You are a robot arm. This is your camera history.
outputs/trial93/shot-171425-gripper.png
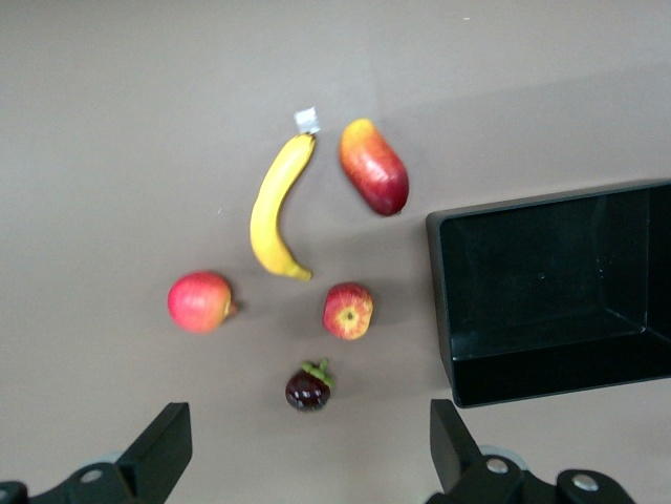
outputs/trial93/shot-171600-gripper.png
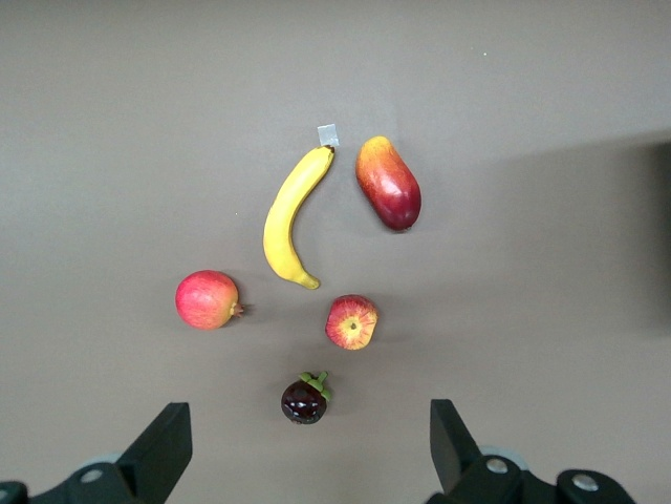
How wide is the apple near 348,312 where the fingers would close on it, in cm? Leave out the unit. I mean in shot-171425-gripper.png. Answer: 5.9
